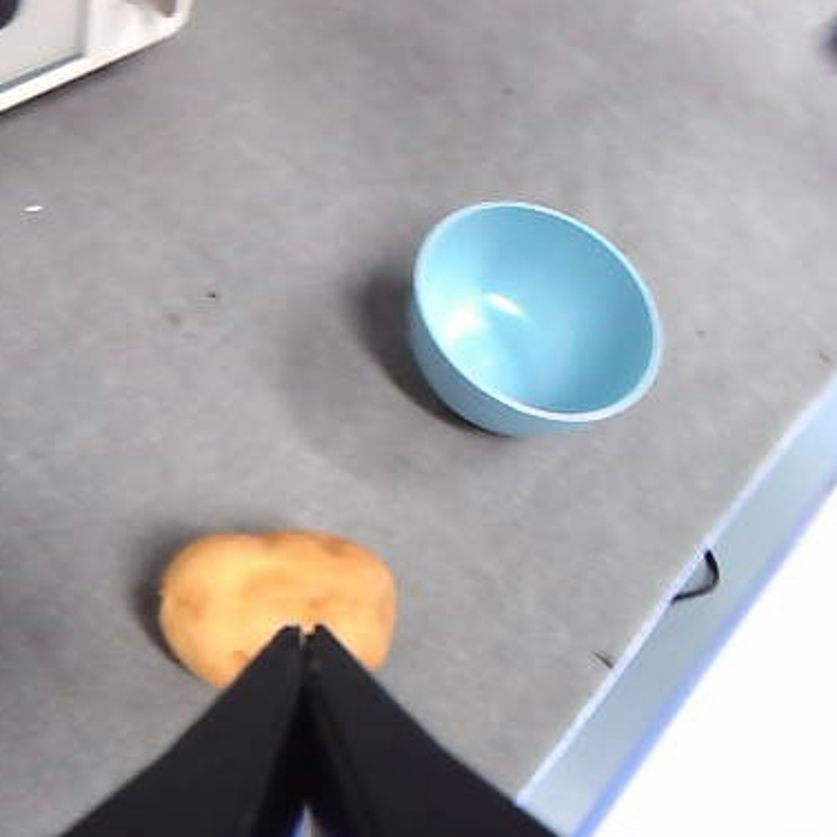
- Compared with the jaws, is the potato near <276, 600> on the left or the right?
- left
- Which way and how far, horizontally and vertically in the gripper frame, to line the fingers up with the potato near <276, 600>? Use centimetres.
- left: 1.1 cm; down: 11.0 cm
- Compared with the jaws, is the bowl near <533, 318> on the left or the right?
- right
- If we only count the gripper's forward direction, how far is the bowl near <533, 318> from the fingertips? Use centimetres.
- 40.7 cm
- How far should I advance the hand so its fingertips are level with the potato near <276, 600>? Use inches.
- 8.9 in
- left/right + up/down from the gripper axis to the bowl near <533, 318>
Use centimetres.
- right: 11.8 cm; down: 4.4 cm
